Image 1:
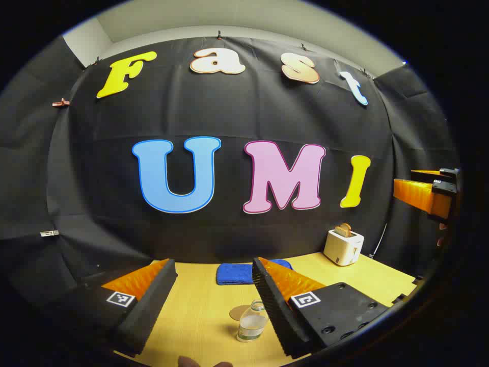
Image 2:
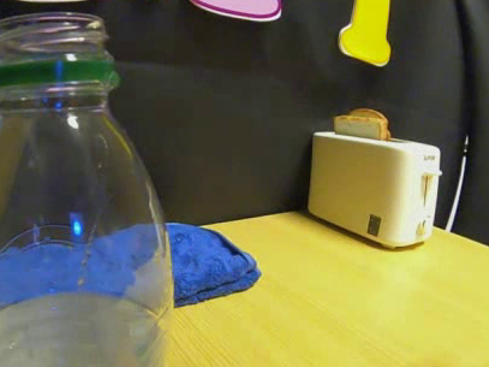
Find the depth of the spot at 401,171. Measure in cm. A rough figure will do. 54 cm
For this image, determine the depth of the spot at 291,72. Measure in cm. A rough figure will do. 57 cm
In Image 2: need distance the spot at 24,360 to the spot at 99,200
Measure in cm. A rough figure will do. 5 cm
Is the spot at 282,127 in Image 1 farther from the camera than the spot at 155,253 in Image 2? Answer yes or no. yes
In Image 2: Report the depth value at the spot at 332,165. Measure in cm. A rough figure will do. 65 cm
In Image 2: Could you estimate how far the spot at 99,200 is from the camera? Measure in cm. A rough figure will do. 8 cm
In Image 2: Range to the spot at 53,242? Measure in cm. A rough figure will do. 8 cm
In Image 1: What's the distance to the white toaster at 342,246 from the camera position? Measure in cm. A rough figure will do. 64 cm
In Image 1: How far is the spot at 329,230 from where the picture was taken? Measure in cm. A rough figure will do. 79 cm
